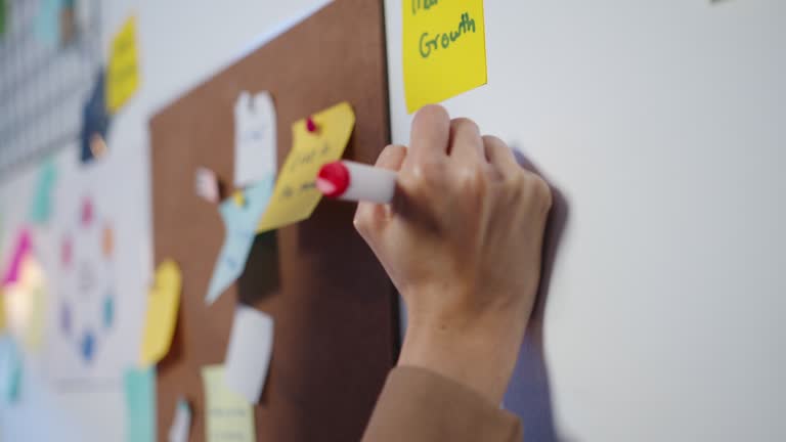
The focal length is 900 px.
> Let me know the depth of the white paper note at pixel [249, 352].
56.2 centimetres.
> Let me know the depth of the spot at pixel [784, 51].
36.1 centimetres.
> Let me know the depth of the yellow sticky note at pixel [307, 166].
50.3 centimetres.
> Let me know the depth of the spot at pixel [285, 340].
54.5 centimetres.
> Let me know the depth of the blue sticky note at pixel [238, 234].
57.0 centimetres.
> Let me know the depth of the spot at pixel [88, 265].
80.5 centimetres.
